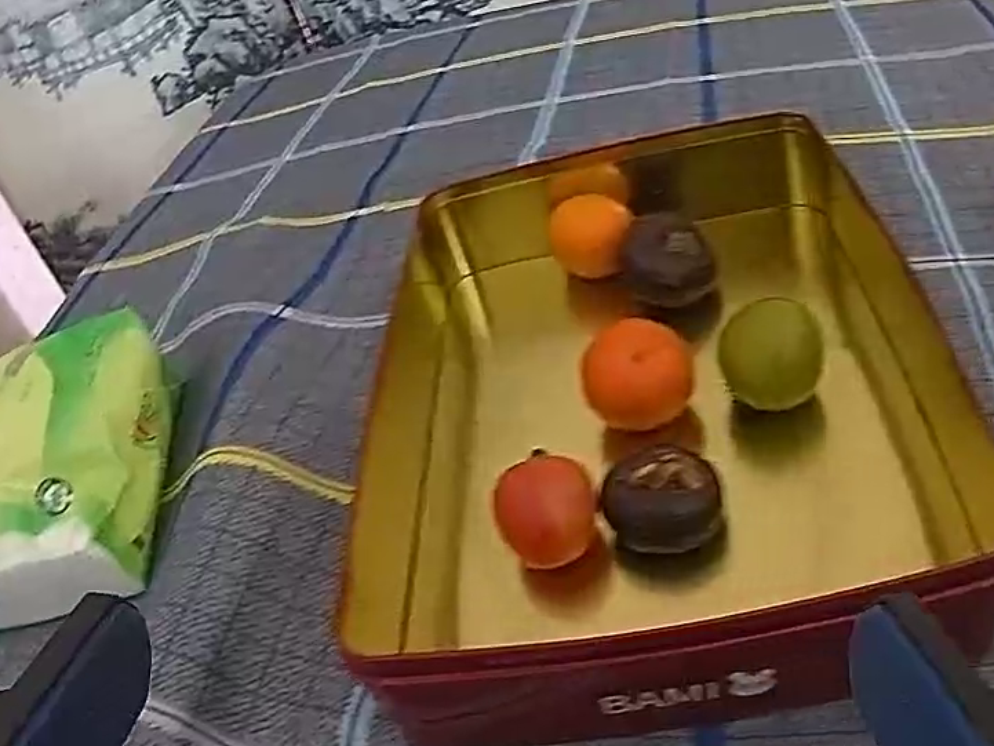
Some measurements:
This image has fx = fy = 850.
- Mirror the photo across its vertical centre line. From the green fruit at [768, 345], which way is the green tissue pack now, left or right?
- right
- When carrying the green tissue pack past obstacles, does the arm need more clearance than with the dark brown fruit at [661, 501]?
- yes
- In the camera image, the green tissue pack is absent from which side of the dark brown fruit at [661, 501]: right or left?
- right
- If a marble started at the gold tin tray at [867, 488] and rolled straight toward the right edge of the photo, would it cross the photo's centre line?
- no
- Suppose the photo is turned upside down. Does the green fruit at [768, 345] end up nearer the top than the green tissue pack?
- no
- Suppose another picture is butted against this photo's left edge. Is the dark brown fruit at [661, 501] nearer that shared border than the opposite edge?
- no
